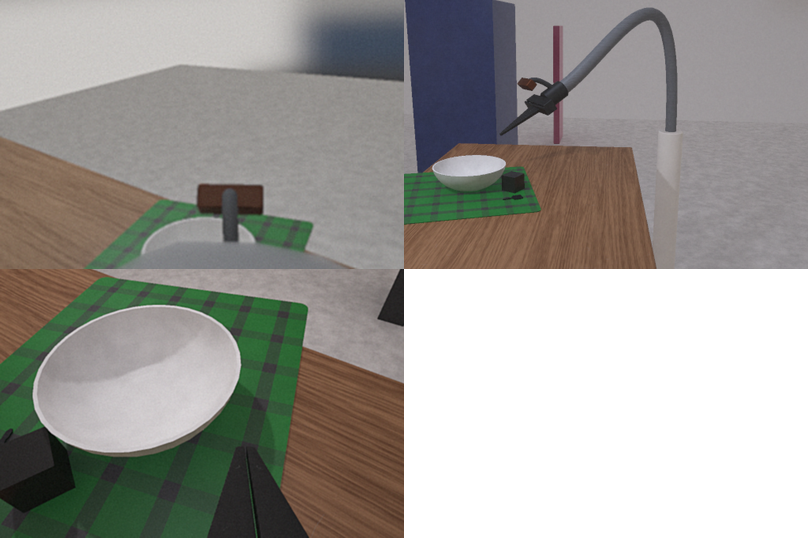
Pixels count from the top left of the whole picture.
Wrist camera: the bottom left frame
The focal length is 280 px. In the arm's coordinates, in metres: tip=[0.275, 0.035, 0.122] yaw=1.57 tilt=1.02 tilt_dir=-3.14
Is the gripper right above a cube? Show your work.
Cube: pixel (34, 470)
Where the gripper would land if lowered straight down: (239, 517)
Error right in the image ≈ -0.141 m
Error up in the image ≈ 0.017 m
Image right, in the arm's axes = (cos(yaw), sin(yaw)) = (cos(1.57), sin(1.57)) = (0.001, 1.000)
Image up, in the arm's axes = (-sin(yaw), cos(yaw)) = (-1.000, 0.001)
Move = error right * image right + error up * image up = -0.141 * (0.001, 1.000) + 0.017 * (-1.000, 0.001) = (-0.017, -0.141) m
Target = tip + move = (0.275, 0.035) + (-0.017, -0.141) = (0.258, -0.106) m
Length of the move = sqrt((-0.017)^2 + (-0.141)^2) = 0.142 m
Lined up (within 0.02 m)? 0.142 >= 0.02, so no
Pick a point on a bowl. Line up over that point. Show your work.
Bowl: pixel (137, 381)
Where the gripper would land if lowered straight down: (239, 517)
Error right in the image ≈ -0.101 m
Error up in the image ≈ 0.130 m
Image right, in the arm's axes = (cos(yaw), sin(yaw)) = (cos(1.57), sin(1.57)) = (0.001, 1.000)
Image up, in the arm's axes = (-sin(yaw), cos(yaw)) = (-1.000, 0.001)
Move = error right * image right + error up * image up = -0.101 * (0.001, 1.000) + 0.130 * (-1.000, 0.001) = (-0.130, -0.101) m
Target = tip + move = (0.275, 0.035) + (-0.130, -0.101) = (0.145, -0.066) m
Length of the move = sqrt((-0.130)^2 + (-0.101)^2) = 0.165 m
Lined up before moving (within 0.02 m)? 0.165 >= 0.02, so no
